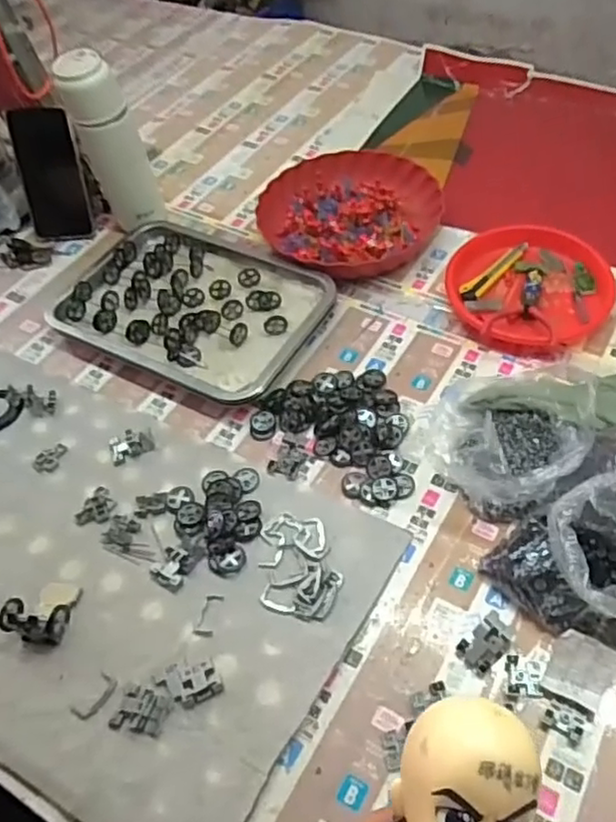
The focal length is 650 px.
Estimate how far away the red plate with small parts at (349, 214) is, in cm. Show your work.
Opposite edges: (256, 213), (443, 213)
Physical size: about 25.4 cm
Size in pixels = 443 - 256 = 187 px
Distance from the camera = focal length * physical size / size in pixels = 650 * 25.4 / 187 = 88.3 cm
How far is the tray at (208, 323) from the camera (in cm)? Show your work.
Opposite edges: (93, 264), (296, 354)
Physical size: about 27.3 cm
Size in pixels = sqrt((296 - 93)^2 + (354 - 264)^2) = 222 px
Distance from the camera = focal length * physical size / size in pixels = 650 * 27.3 / 222 = 79.9 cm
